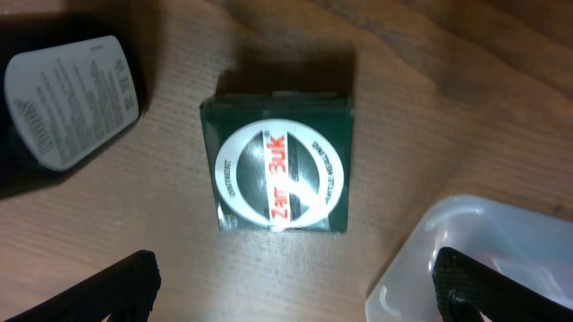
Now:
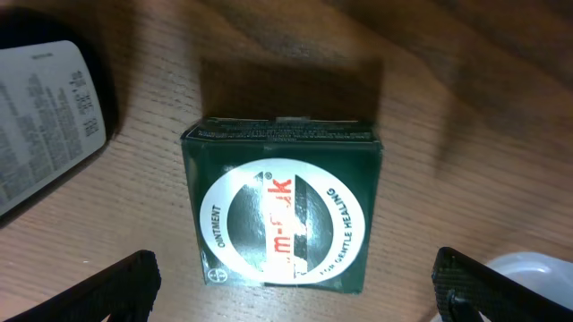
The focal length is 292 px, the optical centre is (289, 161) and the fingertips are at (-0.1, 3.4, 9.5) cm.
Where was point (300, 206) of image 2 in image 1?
[292, 157]
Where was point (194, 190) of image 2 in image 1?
[210, 147]
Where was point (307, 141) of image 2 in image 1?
[296, 106]
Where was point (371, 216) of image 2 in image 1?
[348, 164]
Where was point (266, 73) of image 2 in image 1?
[263, 57]
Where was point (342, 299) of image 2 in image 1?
[330, 239]
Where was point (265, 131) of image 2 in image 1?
[264, 100]
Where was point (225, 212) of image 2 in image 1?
[234, 165]
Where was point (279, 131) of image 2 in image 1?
[275, 101]
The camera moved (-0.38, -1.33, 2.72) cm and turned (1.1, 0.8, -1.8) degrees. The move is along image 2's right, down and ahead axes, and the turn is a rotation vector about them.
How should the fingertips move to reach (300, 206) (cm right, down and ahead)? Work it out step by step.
Match in image 1: (292, 157)
Lens distortion: small
Without the rotation = (292, 157) rotated by (-1.1, -0.8, 1.8) degrees = (288, 163)
Shift in y = 163 - 206 = -43 px
Pixels from centre = 163 - 161 = 2 px
Depth = (focal length * move down - pixels from centre * move ahead) / shift = (292 * (-1.33) - 2 * 2.72) / (-43) = (-388.36 - 5.44) / (-43) = -393.8 / (-43) = 9.2 cm
Right of the camera = (x - centre x) * depth / focal length = (300 - 289) * 9.2 / 292 = 0.3 cm
Down from the camera = (y - centre y) * depth / focal length = (206 - 161) * 9.2 / 292 = 1.4 cm
From the fingertips = (right, down, depth) - fingertips = (0.3, 1.4, 9.2) - (-0.1, 3.4, 9.5) = (0.4, -2.0, -0.3) cm
Between the fingers? no
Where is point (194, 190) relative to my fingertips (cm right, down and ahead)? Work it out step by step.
Match in image 1: (210, 147)
Lens distortion: small
Without the rotation = (210, 147) rotated by (-1.1, -0.8, 1.8) degrees = (206, 150)
Shift in y = 150 - 190 = -40 px
Pixels from centre = 150 - 161 = -11 px
Depth = (focal length * move down - pixels from centre * move ahead) / shift = (292 * (-1.33) - (-11) * 2.72) / (-40) = (-388.36 - (-29.92)) / (-40) = -358.44 / (-40) = 9.0 cm
Right of the camera = (x - centre x) * depth / focal length = (194 - 289) * 9.0 / 292 = -2.9 cm
Down from the camera = (y - centre y) * depth / focal length = (190 - 161) * 9.0 / 292 = 0.9 cm
From the fingertips = (right, down, depth) - fingertips = (-2.9, 0.9, 9.0) - (-0.1, 3.4, 9.5) = (-2.8, -2.5, -0.5) cm
Between the fingers? no
